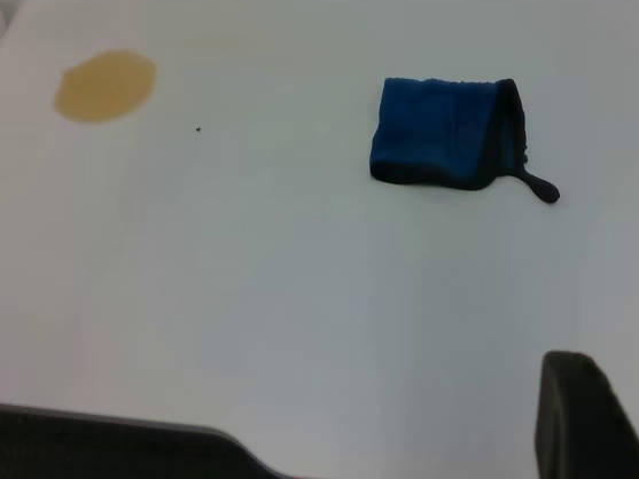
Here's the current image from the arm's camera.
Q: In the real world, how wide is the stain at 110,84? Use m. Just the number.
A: 0.090
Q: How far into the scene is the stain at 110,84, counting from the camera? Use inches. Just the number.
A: 24.2
